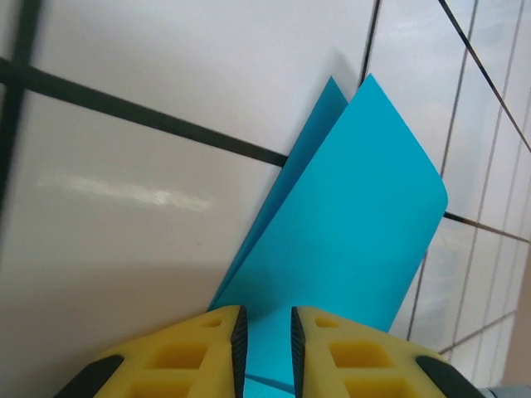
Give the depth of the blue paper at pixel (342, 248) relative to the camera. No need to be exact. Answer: Around 5 inches.
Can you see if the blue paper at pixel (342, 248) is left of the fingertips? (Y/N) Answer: N
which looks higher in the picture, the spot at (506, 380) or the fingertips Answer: The fingertips.
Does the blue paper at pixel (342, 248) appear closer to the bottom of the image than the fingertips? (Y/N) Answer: N.
